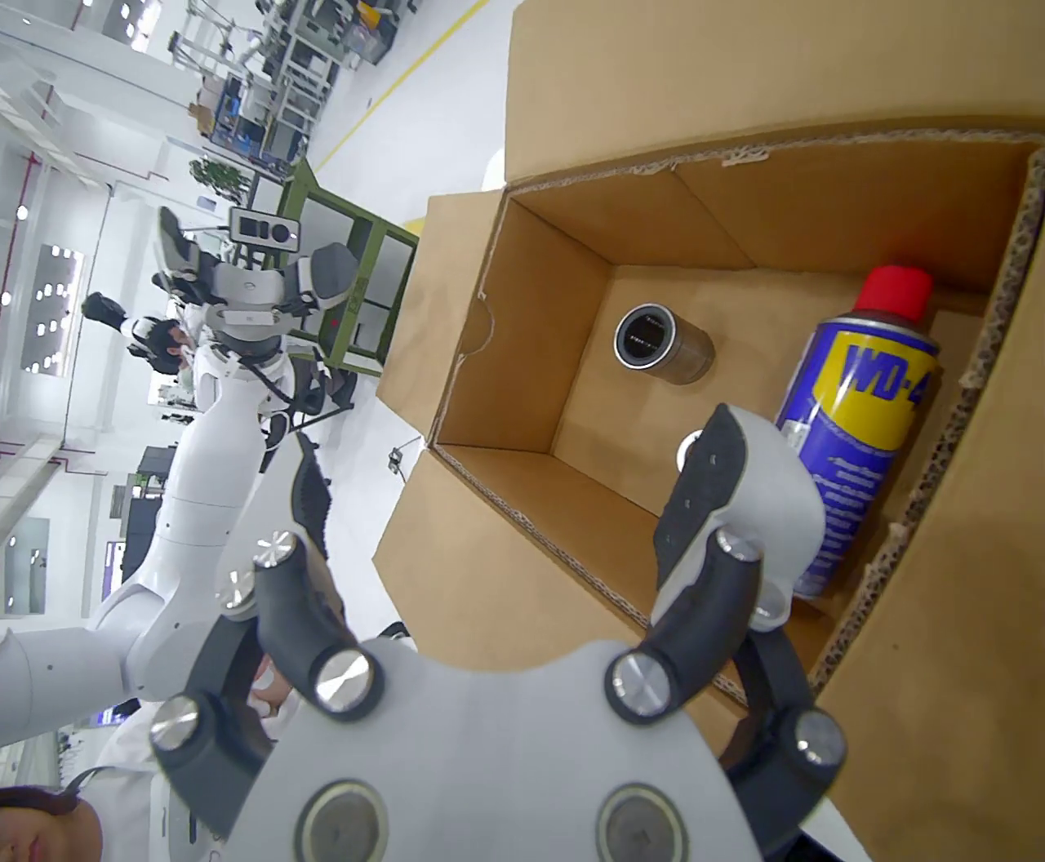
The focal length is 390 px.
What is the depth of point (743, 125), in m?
0.17
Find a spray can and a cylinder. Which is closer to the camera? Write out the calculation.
Spray can: pixel (857, 409), depth ≈ 19.3 cm
Cylinder: pixel (661, 344), depth ≈ 28.3 cm
Comparison: 19.3 < 28.3
Closer to the camera: spray can
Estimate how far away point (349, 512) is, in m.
2.44
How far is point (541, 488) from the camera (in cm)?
32.6
